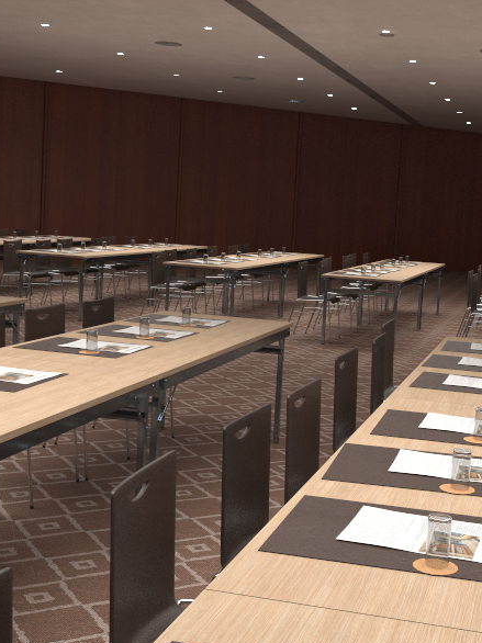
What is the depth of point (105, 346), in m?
5.089
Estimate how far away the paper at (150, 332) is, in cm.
571.9
